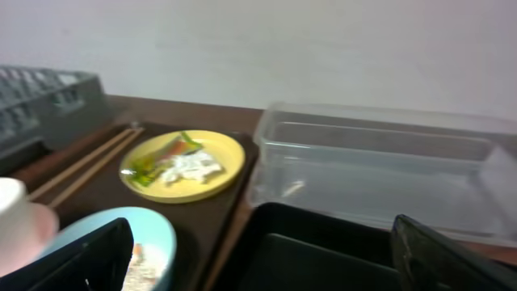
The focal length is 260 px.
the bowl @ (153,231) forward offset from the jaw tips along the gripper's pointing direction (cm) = 14.0
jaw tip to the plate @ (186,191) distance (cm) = 28.9
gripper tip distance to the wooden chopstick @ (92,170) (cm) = 40.6
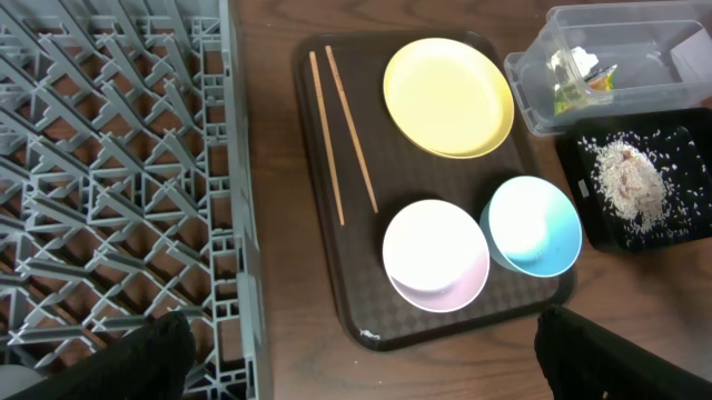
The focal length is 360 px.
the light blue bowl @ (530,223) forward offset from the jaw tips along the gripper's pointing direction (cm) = 32.8
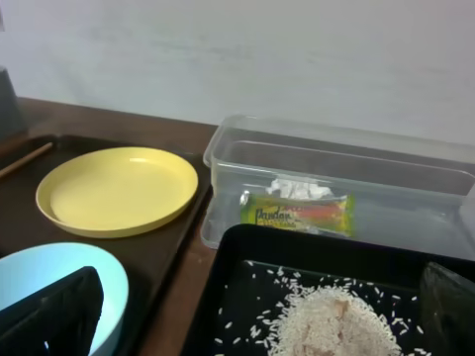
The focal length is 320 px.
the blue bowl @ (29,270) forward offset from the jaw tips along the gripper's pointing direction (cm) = 12.4
